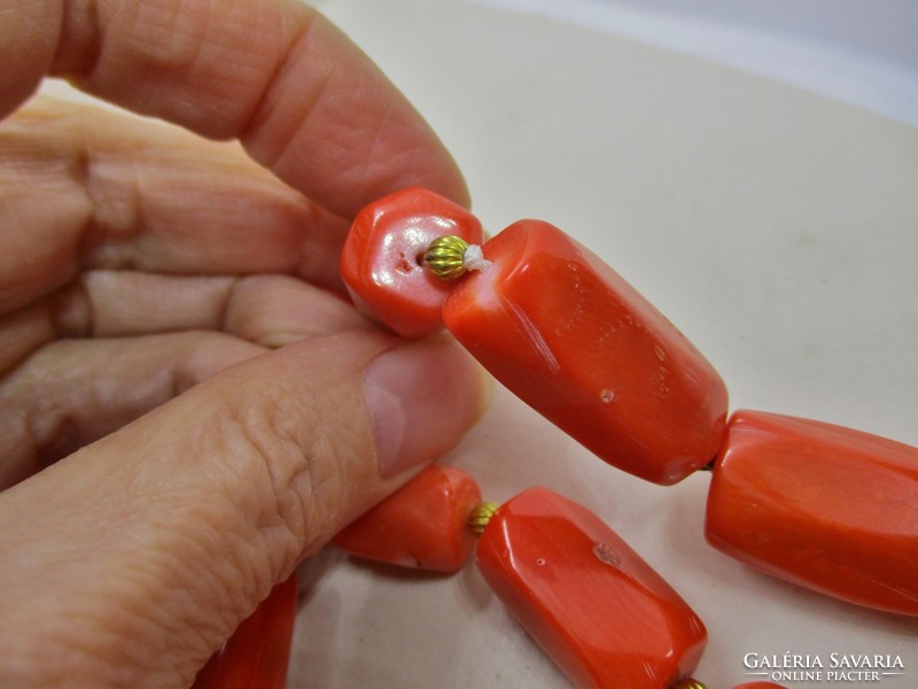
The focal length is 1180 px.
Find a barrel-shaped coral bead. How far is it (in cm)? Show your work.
Pixel: (590, 354)
Endpoints: (484, 255), (712, 457)
Apparent span = √((712 − 484)² + (457 − 255)²) = 305 px
Actual span ≈ 2.8 cm
Depth = focal length × actual span ÷ apparent span = 1180 × 2.8 ÷ 305 = 10.8 cm
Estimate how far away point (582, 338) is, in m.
0.107
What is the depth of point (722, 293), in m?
0.149
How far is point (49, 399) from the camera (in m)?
0.134
